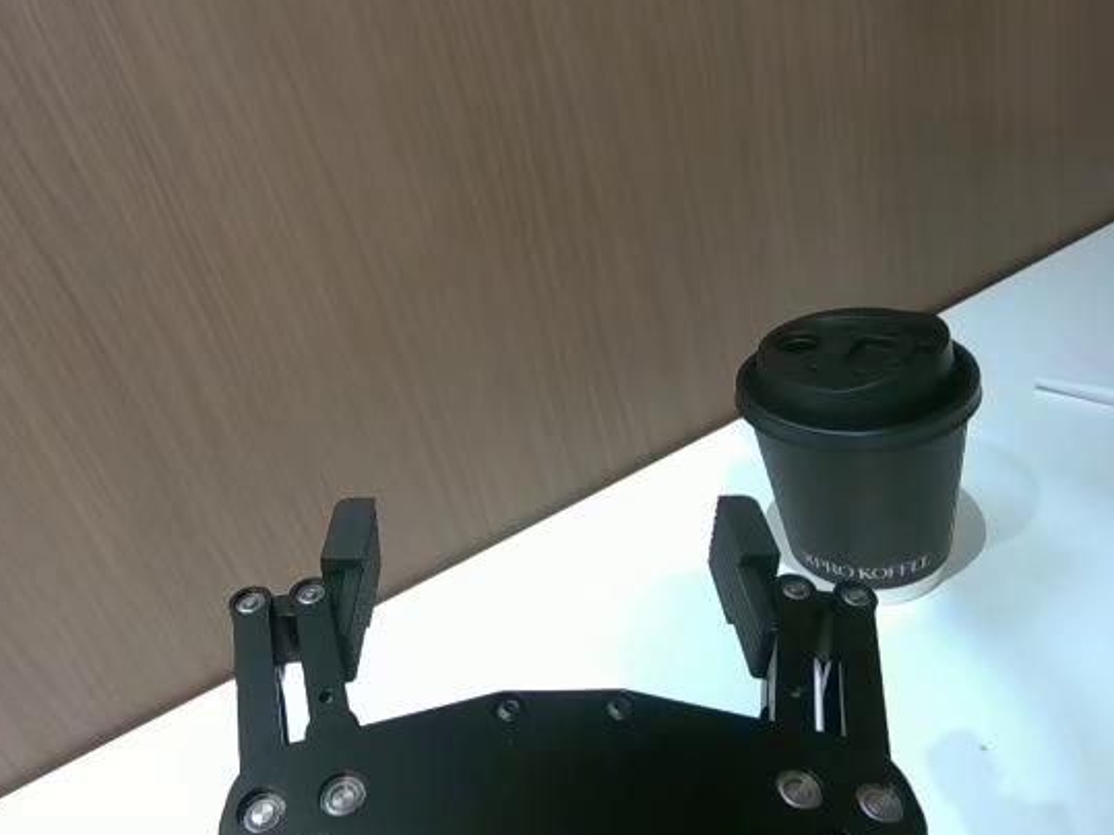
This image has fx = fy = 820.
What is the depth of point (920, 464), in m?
0.295
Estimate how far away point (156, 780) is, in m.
0.360
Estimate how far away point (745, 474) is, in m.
0.443
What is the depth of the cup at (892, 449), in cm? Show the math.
Physical size: about 7.3 cm
Edges: (761, 449), (964, 449)
Apparent size = 964 - 761 = 203 px
Depth = focal length * physical size / apparent size = 820 * 7.3 / 203 = 29.5 cm
